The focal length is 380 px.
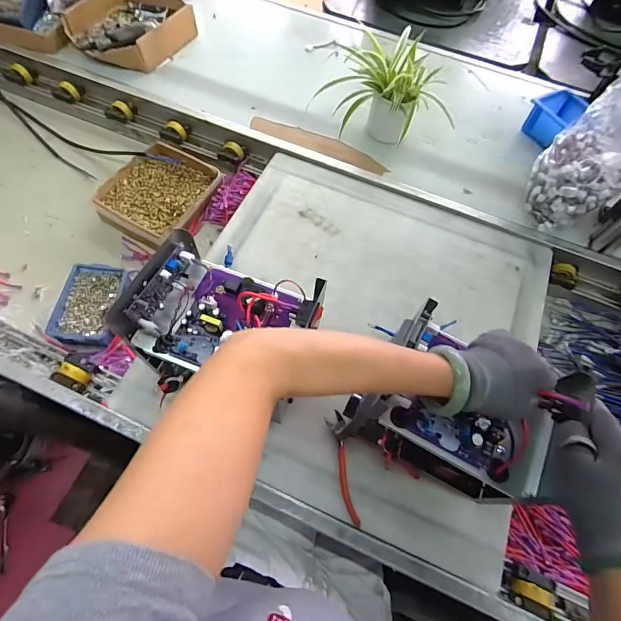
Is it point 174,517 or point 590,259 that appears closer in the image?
point 174,517

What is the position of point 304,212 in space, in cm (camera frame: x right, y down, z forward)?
(-1.2, -19.4, 76.0)

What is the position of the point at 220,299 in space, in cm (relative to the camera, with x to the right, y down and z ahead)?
(-11.9, -1.5, 50.7)

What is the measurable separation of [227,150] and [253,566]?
2.540ft

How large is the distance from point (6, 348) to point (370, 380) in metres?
0.642

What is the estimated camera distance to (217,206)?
0.818 meters

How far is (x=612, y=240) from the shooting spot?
71.4 centimetres

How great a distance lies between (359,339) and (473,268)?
464 mm

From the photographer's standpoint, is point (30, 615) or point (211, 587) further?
point (211, 587)

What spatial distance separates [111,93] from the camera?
90.7 centimetres

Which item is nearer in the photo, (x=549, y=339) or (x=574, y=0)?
(x=549, y=339)

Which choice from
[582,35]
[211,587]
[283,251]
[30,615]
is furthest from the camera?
[582,35]

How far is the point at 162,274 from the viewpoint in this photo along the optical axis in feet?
1.512

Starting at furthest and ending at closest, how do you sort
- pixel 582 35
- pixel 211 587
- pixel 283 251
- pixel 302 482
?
pixel 582 35
pixel 283 251
pixel 302 482
pixel 211 587

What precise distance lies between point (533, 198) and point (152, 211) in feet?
2.501

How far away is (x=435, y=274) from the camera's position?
0.706 metres

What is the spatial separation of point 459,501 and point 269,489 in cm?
27.1

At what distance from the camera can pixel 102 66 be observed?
90.0cm

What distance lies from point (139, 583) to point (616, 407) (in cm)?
76.8

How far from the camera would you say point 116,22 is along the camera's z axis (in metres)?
0.954

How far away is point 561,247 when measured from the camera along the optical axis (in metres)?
0.745

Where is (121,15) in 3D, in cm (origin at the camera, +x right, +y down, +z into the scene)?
(-48.0, -75.0, 97.5)

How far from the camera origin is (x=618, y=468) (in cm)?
34.4
